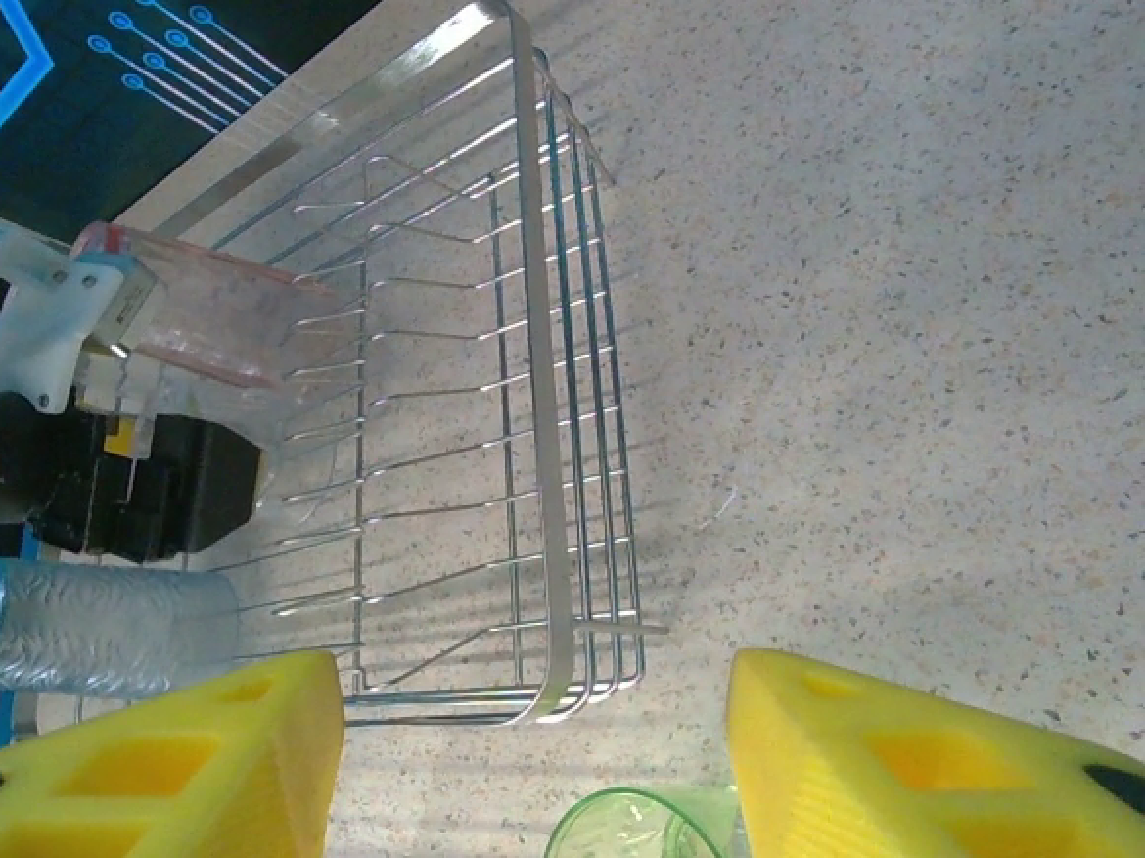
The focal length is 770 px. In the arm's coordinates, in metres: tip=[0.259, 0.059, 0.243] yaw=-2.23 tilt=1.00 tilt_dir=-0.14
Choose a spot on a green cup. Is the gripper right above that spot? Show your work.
Green cup: pixel (621, 825)
Where the gripper would land: (934, 687)
Offset right in the image ≈ -0.084 m
Offset up in the image ≈ -0.041 m
Image right, in the arm's axes = (cos(yaw), sin(yaw)) = (cos(-2.23), sin(-2.23)) = (-0.612, -0.790)
Image up, in the arm's axes = (-sin(yaw), cos(yaw)) = (0.790, -0.612)
Move = offset right × image right + offset up × image up = -0.084 × (-0.612, -0.790) + (-0.041) × (0.790, -0.612) = (0.019, 0.091) m
Target = tip + move = (0.259, 0.059) + (0.019, 0.091) = (0.278, 0.150) m
Length of the move = √(0.019² + 0.091²) = 0.093 m
Lined up (within 0.02 m)? 0.093 ≥ 0.02, so no
